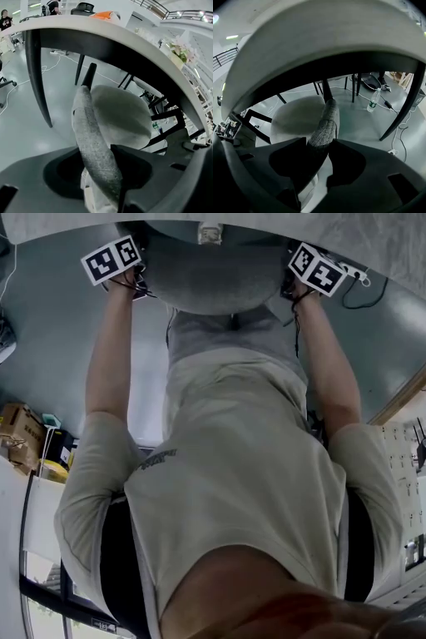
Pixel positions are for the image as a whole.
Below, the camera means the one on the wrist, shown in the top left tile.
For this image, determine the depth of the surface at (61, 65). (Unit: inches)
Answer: I'd estimate 41.4 inches.
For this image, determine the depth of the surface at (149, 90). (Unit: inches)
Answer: I'd estimate 27.8 inches.
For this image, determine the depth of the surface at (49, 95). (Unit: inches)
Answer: I'd estimate 27.8 inches.
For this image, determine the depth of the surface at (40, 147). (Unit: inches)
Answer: I'd estimate 16.7 inches.
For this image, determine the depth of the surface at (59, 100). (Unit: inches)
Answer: I'd estimate 28.5 inches.
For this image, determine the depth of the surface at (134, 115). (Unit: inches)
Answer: I'd estimate 15.3 inches.
